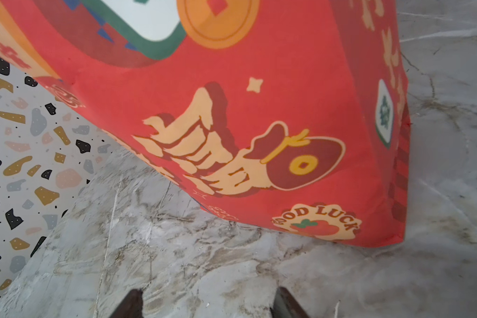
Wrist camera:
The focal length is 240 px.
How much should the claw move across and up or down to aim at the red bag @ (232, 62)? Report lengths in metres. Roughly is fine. Slide 0.01 meters right and 0.08 meters up.
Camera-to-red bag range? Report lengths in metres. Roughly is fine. Approximately 0.09 meters.
